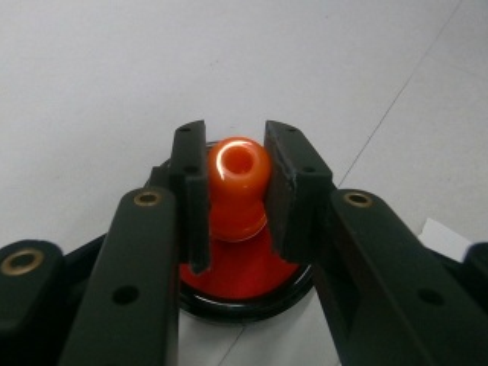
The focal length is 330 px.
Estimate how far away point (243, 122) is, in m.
0.15
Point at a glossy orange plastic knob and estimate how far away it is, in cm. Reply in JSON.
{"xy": [237, 156], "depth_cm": 9.7}
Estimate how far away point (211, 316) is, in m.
0.10
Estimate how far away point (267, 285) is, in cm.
10.4
